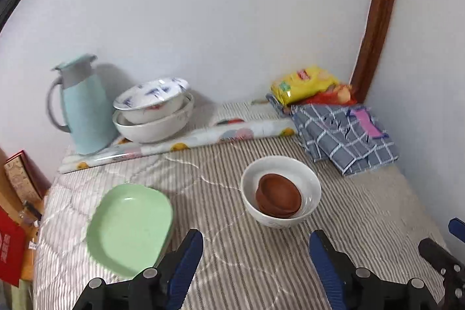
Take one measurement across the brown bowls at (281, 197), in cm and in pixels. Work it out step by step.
Physical span: about 7.3 cm
Edge pixels: (256, 189), (301, 204)
Span in pixels = sqrt((301 - 256)^2 + (204 - 189)^2) = 47 px
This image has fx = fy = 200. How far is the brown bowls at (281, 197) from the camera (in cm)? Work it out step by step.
Depth = focal length * physical span / span in pixels = 200 * 7.3 / 47 = 31.1 cm
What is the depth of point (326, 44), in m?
0.499
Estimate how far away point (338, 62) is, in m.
0.559
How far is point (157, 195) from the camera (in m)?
0.279
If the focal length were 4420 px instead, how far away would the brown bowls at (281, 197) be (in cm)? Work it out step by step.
Depth = focal length * physical span / span in pixels = 4420 * 7.3 / 47 = 686.5 cm
